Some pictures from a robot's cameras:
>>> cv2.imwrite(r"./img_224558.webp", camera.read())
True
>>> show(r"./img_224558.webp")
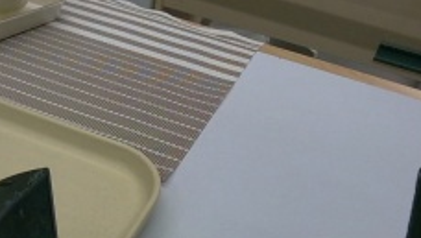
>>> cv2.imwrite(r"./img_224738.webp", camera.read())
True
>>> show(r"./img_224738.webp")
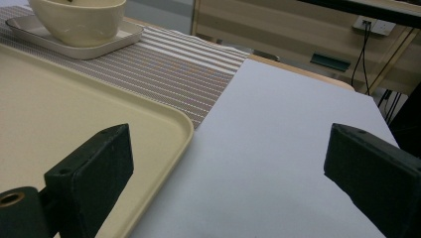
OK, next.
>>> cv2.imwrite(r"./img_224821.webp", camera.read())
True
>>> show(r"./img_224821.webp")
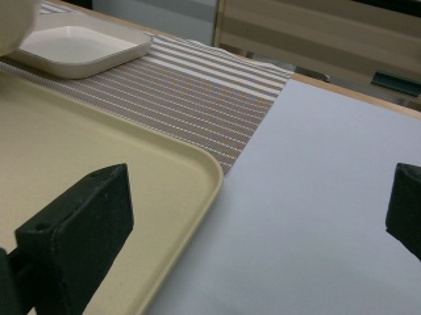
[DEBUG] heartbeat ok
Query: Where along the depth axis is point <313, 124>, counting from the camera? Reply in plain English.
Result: The distance from the camera to point <313, 124> is 11.7 in.
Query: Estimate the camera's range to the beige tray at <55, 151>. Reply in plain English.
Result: The distance from the camera to the beige tray at <55, 151> is 8.2 in.
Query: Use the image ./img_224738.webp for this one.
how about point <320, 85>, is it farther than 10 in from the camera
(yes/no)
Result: Yes
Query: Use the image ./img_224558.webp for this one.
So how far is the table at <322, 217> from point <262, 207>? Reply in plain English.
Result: The vector from the table at <322, 217> to point <262, 207> has a length of 1.3 in.
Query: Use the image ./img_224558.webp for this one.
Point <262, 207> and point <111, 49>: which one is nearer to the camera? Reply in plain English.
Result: Out of point <262, 207> and point <111, 49>, closest to the camera is point <262, 207>.
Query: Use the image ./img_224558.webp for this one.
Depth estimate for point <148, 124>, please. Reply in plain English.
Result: In camera coordinates, point <148, 124> has a depth of 10.1 in.
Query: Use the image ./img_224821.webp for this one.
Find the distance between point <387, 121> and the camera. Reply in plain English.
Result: The picture puts point <387, 121> at a depth of 12.9 in.
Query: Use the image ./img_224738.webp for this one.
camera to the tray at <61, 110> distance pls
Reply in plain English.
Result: The tray at <61, 110> lies at roughly 7.9 in from the camera.
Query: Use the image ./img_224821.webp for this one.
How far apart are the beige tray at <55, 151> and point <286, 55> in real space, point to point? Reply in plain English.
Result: The vector from the beige tray at <55, 151> to point <286, 55> has a length of 53.2 in.
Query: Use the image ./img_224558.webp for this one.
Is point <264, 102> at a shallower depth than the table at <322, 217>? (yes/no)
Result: No
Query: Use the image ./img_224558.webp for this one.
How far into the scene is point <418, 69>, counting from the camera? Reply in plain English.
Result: The camera sees point <418, 69> at a depth of 53.2 in.
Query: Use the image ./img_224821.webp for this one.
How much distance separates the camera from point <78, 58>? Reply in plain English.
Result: The distance from the camera to point <78, 58> is 13.4 in.
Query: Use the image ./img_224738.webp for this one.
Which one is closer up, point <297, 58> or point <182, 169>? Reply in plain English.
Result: Looking at point <297, 58> and point <182, 169>, what sits nearer the lens is point <182, 169>.
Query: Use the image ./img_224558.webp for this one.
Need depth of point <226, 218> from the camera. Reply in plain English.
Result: Point <226, 218> is at a depth of 7.8 in.
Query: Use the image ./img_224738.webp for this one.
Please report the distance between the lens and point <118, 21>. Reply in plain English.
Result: The camera sees point <118, 21> at a depth of 12.2 in.
